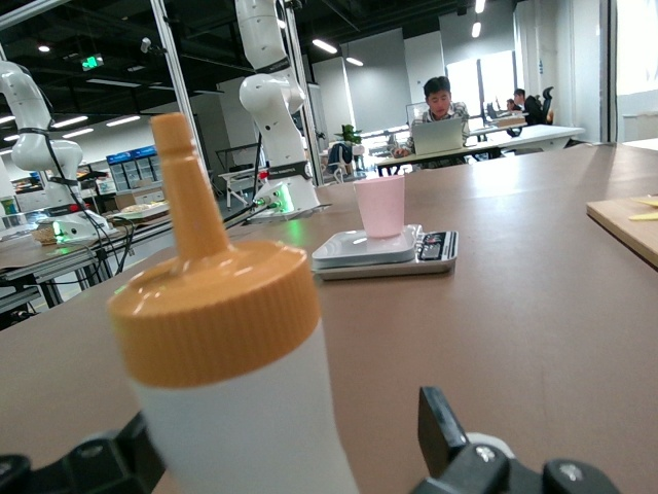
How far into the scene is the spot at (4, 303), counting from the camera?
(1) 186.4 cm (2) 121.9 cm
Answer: 2
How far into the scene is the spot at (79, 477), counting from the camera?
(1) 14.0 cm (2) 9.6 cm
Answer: 2
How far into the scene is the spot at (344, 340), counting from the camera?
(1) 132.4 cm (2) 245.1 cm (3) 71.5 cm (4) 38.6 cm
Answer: 4
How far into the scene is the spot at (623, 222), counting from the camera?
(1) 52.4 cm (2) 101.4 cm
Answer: 1
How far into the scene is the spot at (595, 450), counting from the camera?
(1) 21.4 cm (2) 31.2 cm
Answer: 1
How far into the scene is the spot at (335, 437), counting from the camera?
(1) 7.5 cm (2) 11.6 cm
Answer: 2
